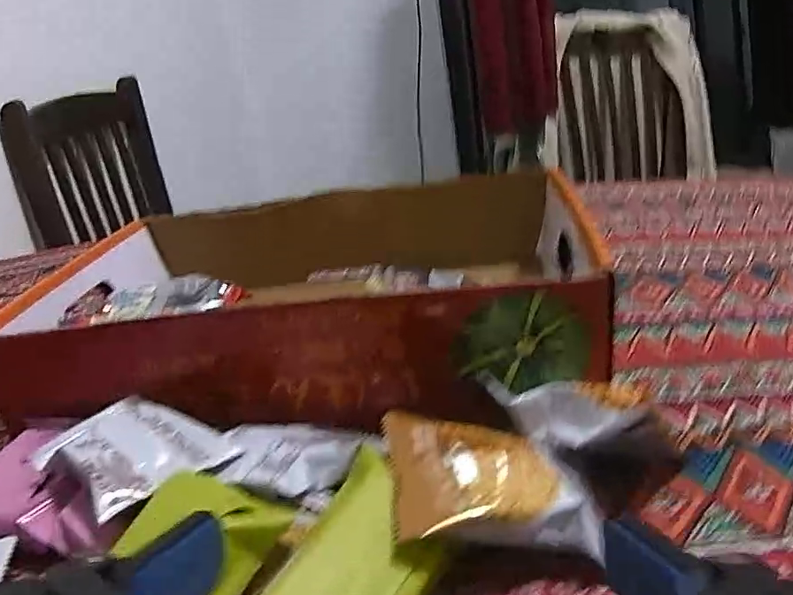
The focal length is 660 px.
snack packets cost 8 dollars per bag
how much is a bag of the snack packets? A bag costs 8 dollars.
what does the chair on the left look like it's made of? It looks like it's made of dark wood.
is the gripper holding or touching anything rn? Nothing clearly in its grip
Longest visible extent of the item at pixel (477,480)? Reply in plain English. I make the item at pixel (477,480) about 65 mm.
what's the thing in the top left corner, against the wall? It's a dark chair with a slatted back.
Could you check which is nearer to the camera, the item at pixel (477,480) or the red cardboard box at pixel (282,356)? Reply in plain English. The item at pixel (477,480) is closer to the camera.
